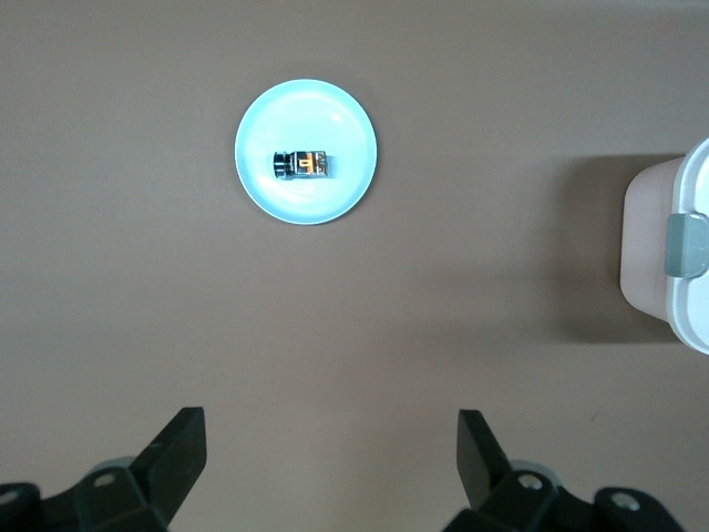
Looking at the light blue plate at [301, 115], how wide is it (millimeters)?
185 millimeters.
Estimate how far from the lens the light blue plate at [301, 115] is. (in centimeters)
56.6 centimeters.
